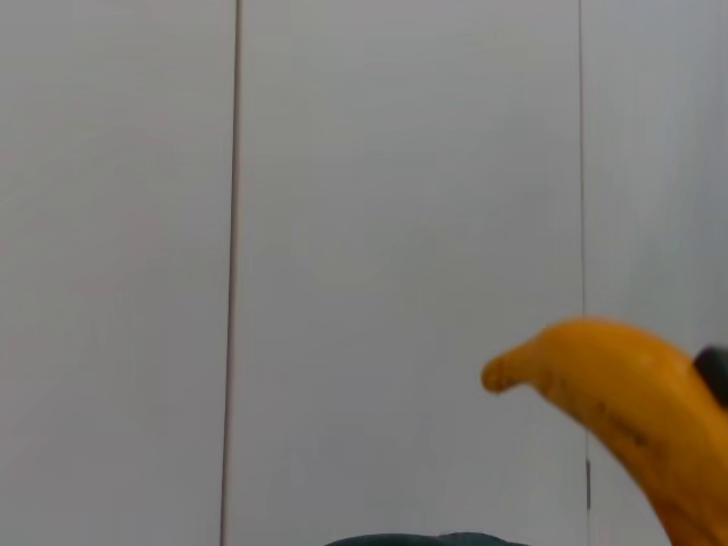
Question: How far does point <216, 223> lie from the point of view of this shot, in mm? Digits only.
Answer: 372

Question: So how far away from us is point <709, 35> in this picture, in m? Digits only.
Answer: 0.885

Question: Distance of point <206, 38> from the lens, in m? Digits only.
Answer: 0.375

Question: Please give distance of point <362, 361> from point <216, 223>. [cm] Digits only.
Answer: 13.4

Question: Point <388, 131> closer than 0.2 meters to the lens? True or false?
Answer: false

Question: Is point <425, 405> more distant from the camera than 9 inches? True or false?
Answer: true

